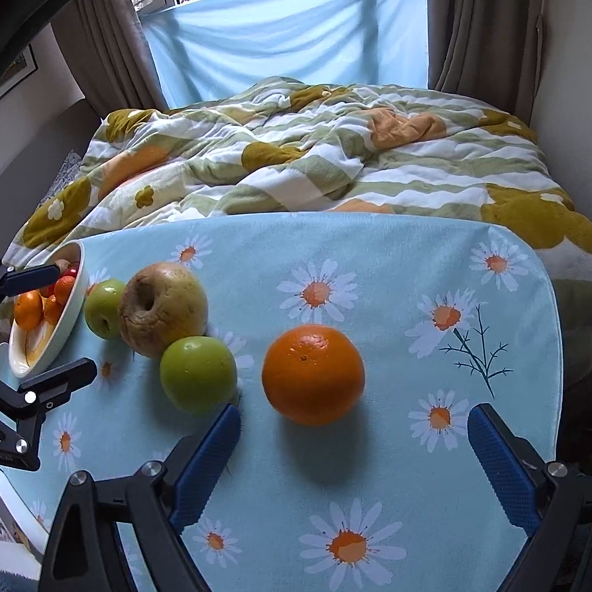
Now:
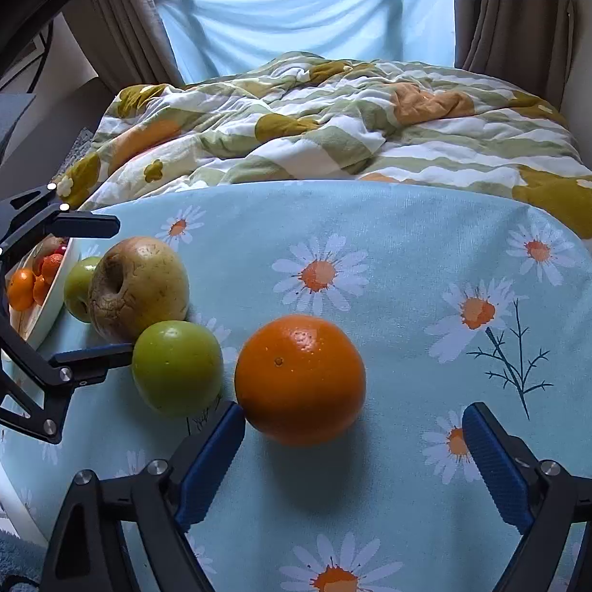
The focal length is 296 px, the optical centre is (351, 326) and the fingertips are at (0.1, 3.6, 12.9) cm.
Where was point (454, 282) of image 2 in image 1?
[426, 294]
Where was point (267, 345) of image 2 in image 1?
[292, 346]
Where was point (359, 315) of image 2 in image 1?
[352, 324]
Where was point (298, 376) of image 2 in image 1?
[317, 371]
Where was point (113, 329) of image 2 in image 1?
[147, 341]
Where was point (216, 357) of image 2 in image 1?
[229, 365]
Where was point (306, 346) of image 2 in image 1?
[323, 346]
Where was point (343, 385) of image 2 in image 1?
[350, 378]
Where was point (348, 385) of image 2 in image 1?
[353, 378]
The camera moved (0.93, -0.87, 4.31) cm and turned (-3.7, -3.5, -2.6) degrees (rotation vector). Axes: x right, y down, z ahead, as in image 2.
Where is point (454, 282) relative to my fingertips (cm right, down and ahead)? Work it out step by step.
In image 1: (426, 294)
Lens distortion: small
With the camera's turn undone = (426, 294) rotated by (3.7, 3.5, 2.6) degrees = (448, 278)
Disparity in x = 448 − 454 = -6 px, too small to triangulate
Depth by eye ≈ 17.1 cm
Right of the camera ≈ 6.3 cm
Down from the camera ≈ -2.7 cm
Offset = (right, down, depth) − fingertips = (6.3, -2.7, 17.1) − (0.1, 3.6, 12.9) = (6.2, -6.3, 4.2) cm
Between the fingers? no
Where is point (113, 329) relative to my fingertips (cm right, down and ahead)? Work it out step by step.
In image 1: (147, 341)
Lens distortion: too large to triangulate
Depth by eye ≈ 12.8 cm
Right of the camera ≈ -13.6 cm
Down from the camera ≈ 0.2 cm
Offset = (right, down, depth) − fingertips = (-13.6, 0.2, 12.8) − (0.1, 3.6, 12.9) = (-13.7, -3.4, -0.1) cm
Between the fingers? no
